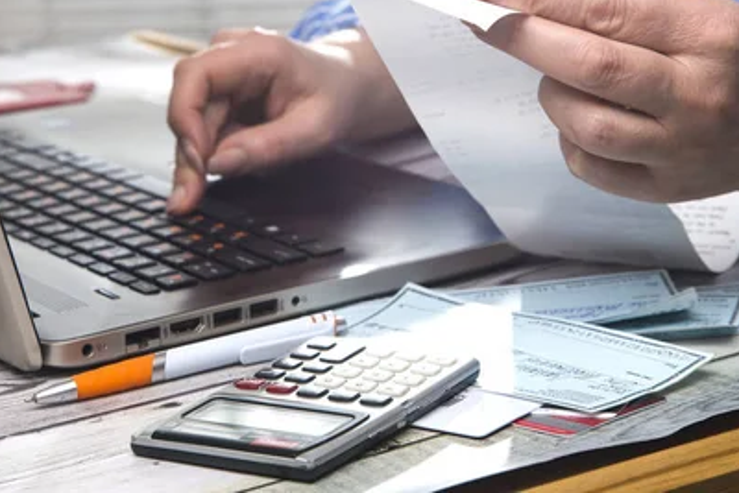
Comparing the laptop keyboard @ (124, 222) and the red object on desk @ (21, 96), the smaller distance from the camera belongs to the laptop keyboard.
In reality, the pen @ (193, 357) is 0.011 meters wide.
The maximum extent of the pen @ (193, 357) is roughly 0.133 meters.
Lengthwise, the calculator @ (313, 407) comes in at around 0.137 meters.
